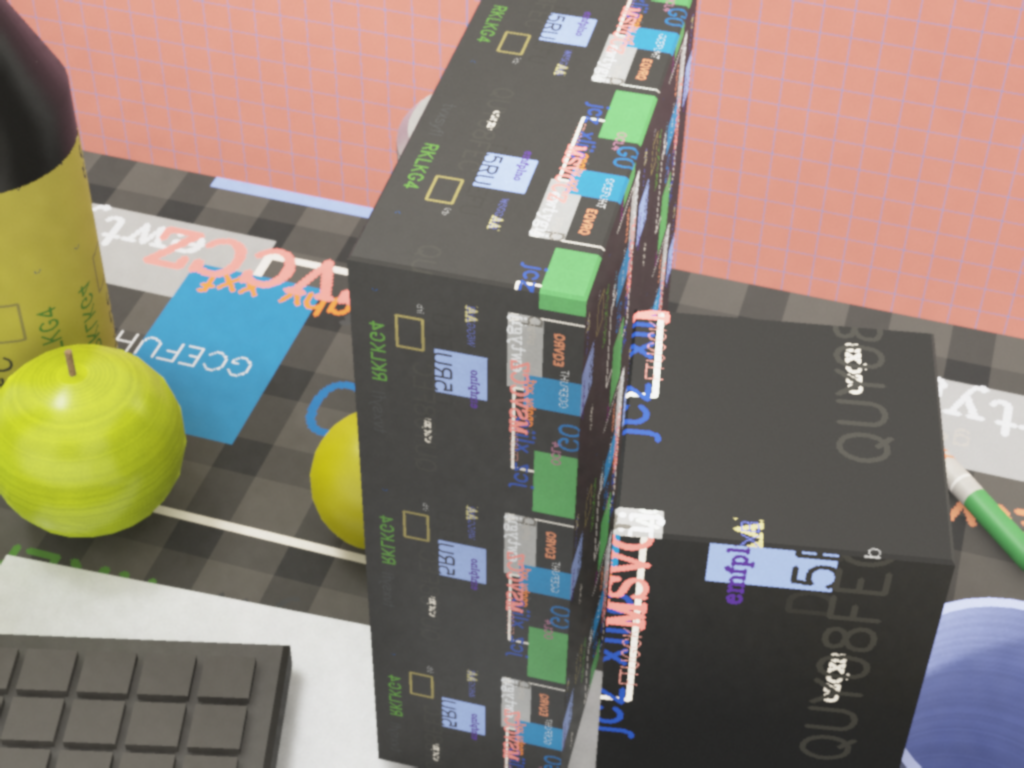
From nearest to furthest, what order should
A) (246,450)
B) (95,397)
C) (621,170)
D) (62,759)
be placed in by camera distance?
(621,170)
(62,759)
(95,397)
(246,450)

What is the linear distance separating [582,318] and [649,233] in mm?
102

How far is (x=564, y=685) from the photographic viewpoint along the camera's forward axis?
514 millimetres

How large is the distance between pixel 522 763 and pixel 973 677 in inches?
5.38

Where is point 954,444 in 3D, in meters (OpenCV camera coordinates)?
(0.166, 0.023, 0.672)

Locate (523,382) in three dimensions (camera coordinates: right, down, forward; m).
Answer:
(0.003, 0.000, 0.438)

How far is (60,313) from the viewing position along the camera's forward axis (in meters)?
0.626

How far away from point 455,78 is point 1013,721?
24.1cm

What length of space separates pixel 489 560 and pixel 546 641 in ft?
0.110

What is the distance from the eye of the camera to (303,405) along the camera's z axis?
0.682 m

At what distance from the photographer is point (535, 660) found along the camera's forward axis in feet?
1.672

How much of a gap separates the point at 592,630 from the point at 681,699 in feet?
0.513

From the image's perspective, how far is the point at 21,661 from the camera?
0.572 meters

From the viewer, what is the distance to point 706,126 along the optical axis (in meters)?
0.910

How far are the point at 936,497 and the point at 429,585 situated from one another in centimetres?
16.9

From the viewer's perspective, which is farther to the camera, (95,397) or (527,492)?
(95,397)

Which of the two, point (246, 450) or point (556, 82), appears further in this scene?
point (246, 450)

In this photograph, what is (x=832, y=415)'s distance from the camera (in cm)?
39.4

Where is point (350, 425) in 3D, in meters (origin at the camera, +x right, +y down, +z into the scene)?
(-0.055, 0.014, 0.607)

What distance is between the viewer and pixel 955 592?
619mm

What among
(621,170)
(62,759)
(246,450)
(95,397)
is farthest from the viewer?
(246,450)

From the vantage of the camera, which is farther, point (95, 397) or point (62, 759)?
point (95, 397)

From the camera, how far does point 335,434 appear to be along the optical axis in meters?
0.608
